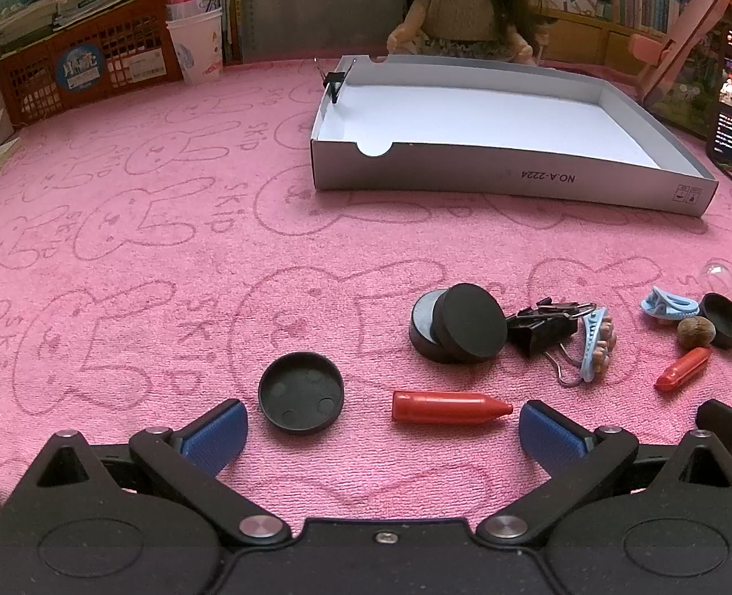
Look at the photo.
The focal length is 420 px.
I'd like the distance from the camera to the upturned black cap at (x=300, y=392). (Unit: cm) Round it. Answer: about 16 cm
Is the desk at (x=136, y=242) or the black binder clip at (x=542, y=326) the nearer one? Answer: the black binder clip
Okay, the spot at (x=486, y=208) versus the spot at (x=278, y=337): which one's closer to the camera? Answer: the spot at (x=278, y=337)
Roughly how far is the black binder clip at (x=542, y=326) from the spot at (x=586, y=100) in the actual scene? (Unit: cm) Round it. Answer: about 38 cm
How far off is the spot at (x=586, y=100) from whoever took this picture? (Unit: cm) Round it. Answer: about 40 cm
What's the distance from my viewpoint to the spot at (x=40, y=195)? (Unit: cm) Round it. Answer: about 30 cm
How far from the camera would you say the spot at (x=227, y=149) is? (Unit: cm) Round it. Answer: about 32 cm
